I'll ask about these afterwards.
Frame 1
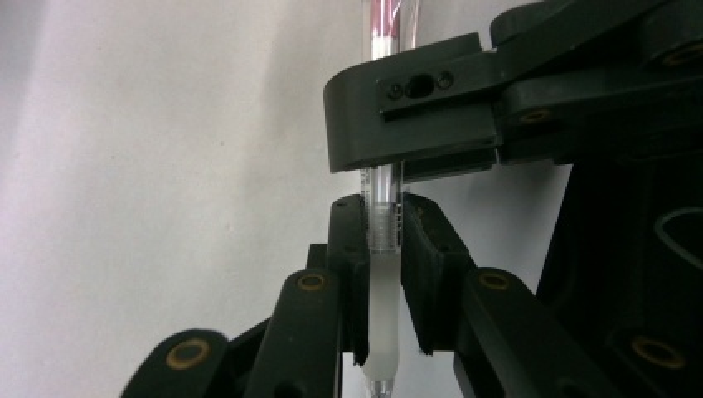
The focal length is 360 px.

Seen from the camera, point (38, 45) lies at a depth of 5.7 inches.
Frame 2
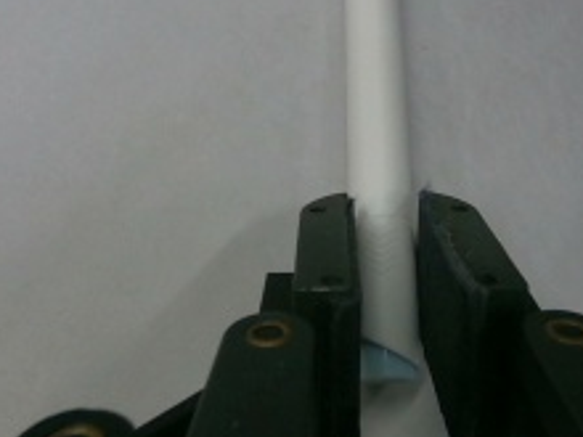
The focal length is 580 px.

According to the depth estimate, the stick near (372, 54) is 4.5 inches from the camera.
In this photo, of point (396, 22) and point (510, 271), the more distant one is point (396, 22).
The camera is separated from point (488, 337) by 2.8 inches.
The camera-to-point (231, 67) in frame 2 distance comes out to 5.4 inches.
